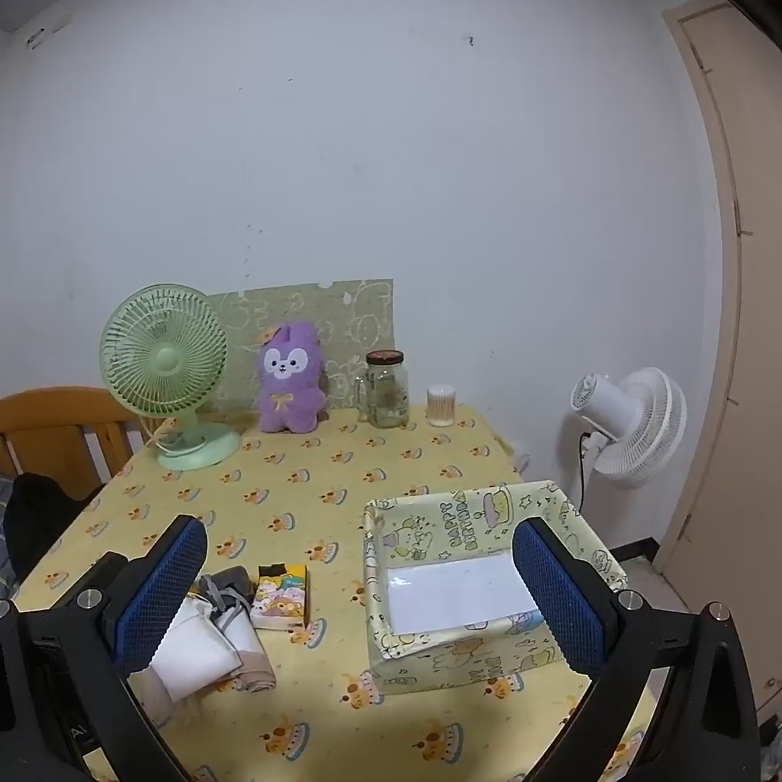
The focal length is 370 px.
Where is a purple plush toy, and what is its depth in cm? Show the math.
Position in the image: (289, 360)
Endpoints: (291, 322), (291, 430)
Span in pixels = 430 - 322 = 108 px
Actual span: about 22.1 cm
Distance = focal length * actual span / span in pixels = 370 * 22.1 / 108 = 75.7 cm
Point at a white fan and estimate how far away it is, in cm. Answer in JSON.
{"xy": [637, 419], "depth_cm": 63.3}
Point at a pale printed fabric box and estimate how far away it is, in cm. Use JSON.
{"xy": [453, 615], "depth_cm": 30.2}
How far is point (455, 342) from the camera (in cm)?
77.9
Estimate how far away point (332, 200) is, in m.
0.66
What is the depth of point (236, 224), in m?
0.67
